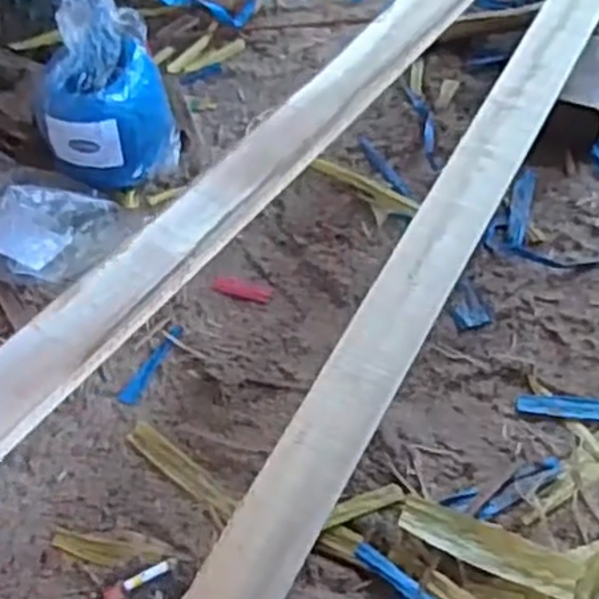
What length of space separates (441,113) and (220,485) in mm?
650

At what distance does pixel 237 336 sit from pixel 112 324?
10.31 inches

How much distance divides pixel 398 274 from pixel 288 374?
174 mm

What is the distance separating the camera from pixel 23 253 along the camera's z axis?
1.058m

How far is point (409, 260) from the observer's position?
932 mm

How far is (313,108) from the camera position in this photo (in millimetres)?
996

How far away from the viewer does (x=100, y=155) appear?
1.127m

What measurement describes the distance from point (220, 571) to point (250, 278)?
44.0cm

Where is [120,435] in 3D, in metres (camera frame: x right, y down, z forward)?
(-0.202, 0.154, 0.931)

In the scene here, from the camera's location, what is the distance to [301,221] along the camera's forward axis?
113.4 centimetres

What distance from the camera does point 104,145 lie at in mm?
1122

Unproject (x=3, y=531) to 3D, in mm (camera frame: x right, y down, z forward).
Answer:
(-310, 244, 855)

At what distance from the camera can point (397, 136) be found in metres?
1.215

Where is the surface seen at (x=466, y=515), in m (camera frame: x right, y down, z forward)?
(0.167, 0.220, 0.862)

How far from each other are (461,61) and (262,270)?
1.620ft

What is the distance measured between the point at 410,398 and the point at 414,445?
6.5 centimetres

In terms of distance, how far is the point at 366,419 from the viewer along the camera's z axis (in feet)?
2.703

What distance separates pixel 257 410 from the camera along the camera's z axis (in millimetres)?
943
